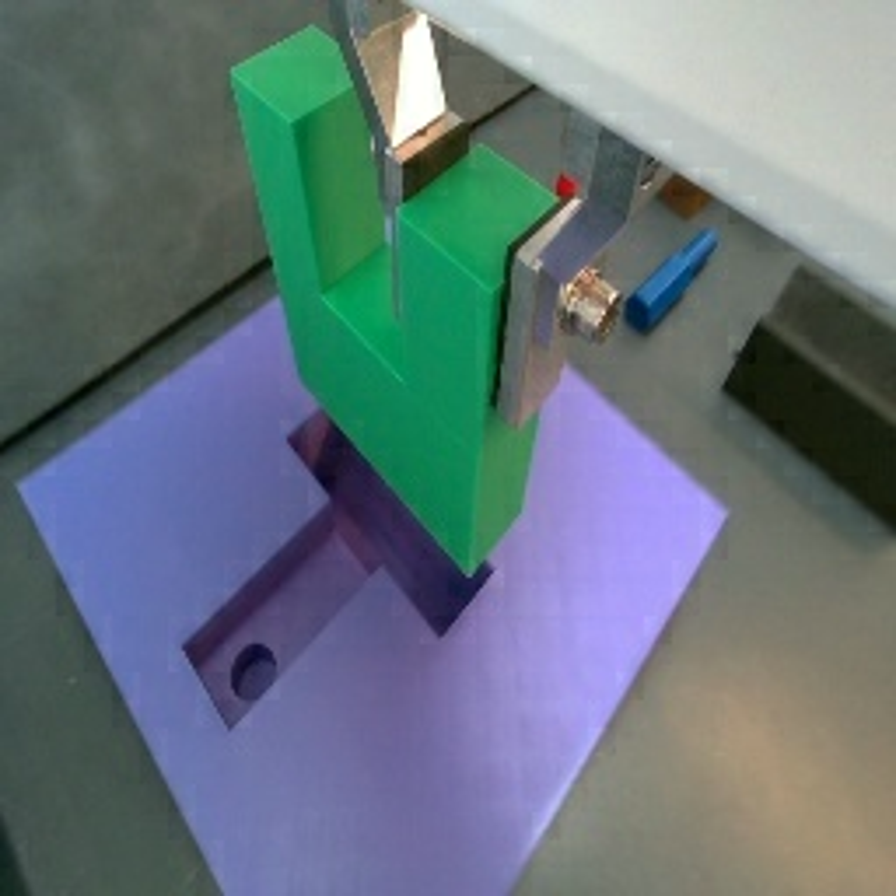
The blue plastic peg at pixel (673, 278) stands 0.8 inches high.
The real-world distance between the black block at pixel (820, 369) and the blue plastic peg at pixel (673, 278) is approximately 4.2 inches.
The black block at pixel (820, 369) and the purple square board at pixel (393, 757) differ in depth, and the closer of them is the purple square board.
